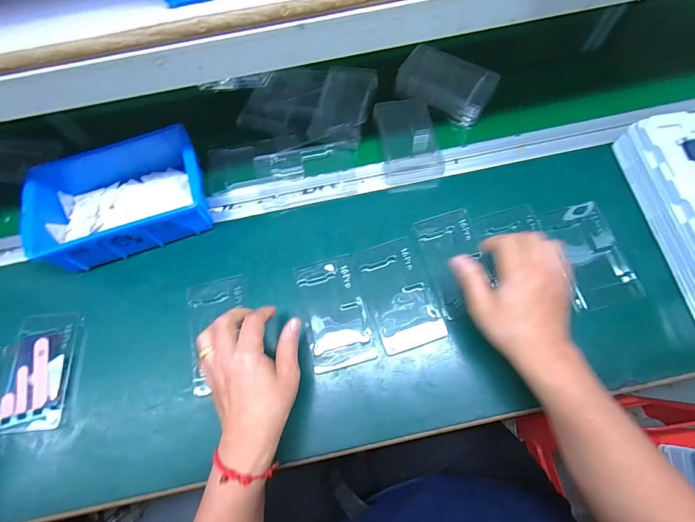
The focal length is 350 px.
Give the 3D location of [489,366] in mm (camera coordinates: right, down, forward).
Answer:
(156, 116, 390)

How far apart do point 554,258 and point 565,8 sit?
23.1 centimetres

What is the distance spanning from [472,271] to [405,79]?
314 mm

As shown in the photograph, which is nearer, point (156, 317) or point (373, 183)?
point (156, 317)

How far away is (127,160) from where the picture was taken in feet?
1.563

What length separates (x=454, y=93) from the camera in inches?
19.72

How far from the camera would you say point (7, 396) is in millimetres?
392

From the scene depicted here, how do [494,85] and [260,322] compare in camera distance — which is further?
[494,85]

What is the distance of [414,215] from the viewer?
1.485 feet

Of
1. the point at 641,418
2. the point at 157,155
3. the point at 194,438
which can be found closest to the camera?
the point at 194,438

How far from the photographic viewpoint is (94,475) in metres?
0.364

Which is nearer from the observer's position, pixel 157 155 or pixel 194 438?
pixel 194 438

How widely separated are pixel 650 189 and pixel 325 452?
19.30 inches

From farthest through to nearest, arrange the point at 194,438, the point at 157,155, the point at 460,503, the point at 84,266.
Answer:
the point at 157,155 > the point at 84,266 > the point at 194,438 > the point at 460,503

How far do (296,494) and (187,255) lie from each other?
13.05 inches

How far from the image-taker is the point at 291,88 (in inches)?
20.51

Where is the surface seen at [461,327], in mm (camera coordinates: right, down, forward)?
(131, 76, 405)

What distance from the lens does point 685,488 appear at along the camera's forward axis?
298mm

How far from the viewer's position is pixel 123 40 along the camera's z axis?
0.279m

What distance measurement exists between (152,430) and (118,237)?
0.726ft

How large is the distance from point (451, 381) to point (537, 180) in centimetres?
30.4

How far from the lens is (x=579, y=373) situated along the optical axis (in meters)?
0.317

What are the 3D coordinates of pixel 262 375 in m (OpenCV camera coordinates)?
(-0.076, 0.102, 0.316)
